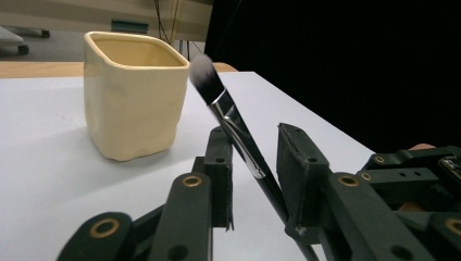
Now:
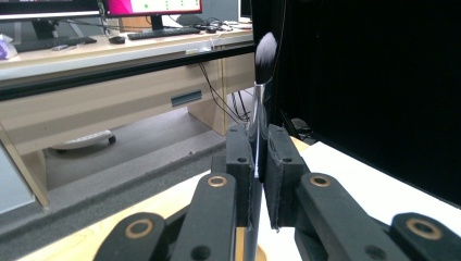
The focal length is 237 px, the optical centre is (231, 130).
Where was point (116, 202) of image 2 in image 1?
hidden
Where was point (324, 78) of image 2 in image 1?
[270, 50]
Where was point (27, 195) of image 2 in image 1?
out of view
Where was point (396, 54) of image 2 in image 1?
[333, 41]
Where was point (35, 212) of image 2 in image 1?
out of view
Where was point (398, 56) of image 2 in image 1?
[334, 42]
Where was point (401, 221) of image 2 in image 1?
on the gripper
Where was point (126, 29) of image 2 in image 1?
out of view
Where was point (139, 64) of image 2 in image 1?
out of view
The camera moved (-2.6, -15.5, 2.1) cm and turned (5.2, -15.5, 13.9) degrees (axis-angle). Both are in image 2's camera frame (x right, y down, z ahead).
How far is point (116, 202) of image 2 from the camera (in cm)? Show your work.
Match in image 1: hidden, so can't triangulate
Depth ≈ 128.4 cm
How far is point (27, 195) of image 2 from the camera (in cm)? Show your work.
Match in image 1: out of view, so can't triangulate
Depth ≈ 118.4 cm
